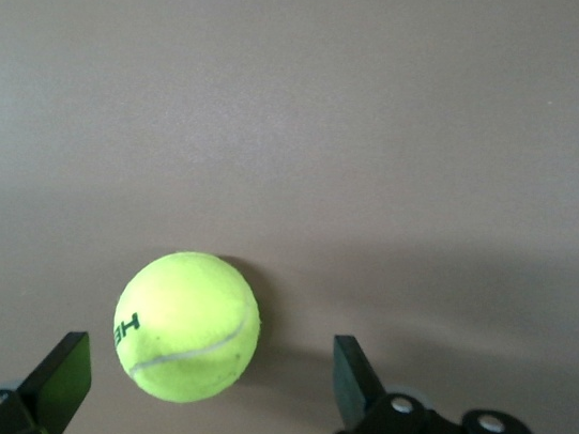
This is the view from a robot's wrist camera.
The tennis ball: how do the jaws need to move on all three axes to get there? Give it in inches. Answer: It needs 0.4 inches left, 0.5 inches up and 0.0 inches back.
